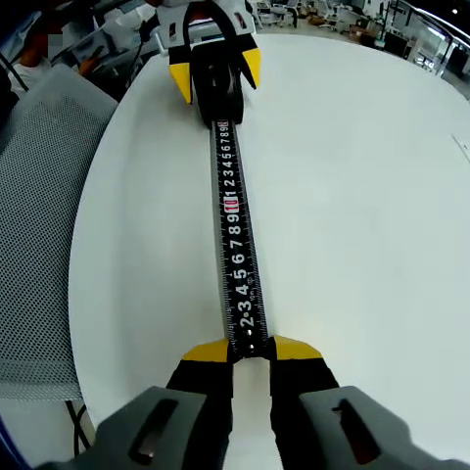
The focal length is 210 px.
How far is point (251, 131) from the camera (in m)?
0.188
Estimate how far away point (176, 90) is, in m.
0.231
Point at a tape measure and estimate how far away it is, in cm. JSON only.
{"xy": [241, 284], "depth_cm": 12.4}
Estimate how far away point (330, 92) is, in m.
0.217
